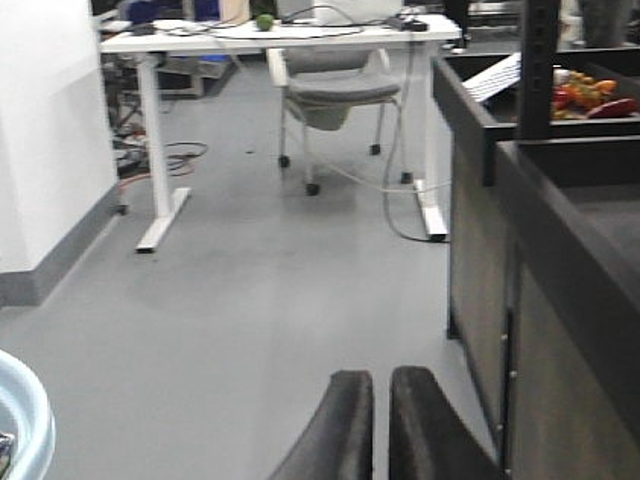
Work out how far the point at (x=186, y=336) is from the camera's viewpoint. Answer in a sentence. The distance between the lens and the point at (x=186, y=336) is 2.21 m.
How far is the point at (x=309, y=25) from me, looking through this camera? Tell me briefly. The depth of the point at (x=309, y=25) is 2.86 m.
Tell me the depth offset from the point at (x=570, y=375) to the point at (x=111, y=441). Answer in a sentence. Along the optical axis, the point at (x=111, y=441) is offset behind the point at (x=570, y=375) by 0.83 m.
